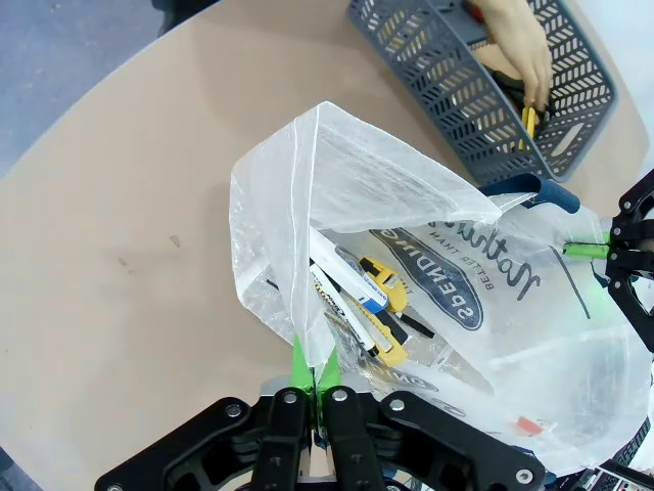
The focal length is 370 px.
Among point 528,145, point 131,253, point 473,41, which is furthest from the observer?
point 473,41

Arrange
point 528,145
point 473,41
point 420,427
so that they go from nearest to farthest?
point 420,427
point 528,145
point 473,41

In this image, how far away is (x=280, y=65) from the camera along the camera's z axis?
362 mm

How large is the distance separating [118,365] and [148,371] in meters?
0.035

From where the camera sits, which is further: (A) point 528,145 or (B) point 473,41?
(B) point 473,41

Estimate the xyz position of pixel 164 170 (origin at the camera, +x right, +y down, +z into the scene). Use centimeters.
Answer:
(-16.1, -8.0, 33.8)

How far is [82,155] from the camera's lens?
12.42 inches

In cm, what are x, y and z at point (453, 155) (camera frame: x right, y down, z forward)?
(15.0, -11.2, 41.2)

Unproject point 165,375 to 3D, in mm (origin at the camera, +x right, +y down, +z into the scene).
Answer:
(-167, 129, 344)

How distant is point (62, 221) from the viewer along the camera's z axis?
313 millimetres

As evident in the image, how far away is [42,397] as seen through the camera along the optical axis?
30.6 cm

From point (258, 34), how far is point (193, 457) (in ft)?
1.316

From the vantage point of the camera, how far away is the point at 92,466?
0.320 metres

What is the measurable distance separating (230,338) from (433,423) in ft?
0.990

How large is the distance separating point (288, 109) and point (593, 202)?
19.30 inches

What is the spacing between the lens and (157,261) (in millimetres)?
340

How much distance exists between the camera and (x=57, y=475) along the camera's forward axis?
0.307m

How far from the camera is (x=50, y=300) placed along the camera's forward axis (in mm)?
311

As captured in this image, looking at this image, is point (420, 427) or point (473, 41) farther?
point (473, 41)

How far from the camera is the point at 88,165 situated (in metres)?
0.318

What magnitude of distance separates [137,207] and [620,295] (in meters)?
0.407

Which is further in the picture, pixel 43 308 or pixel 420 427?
pixel 43 308

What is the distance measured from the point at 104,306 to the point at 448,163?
40.8cm
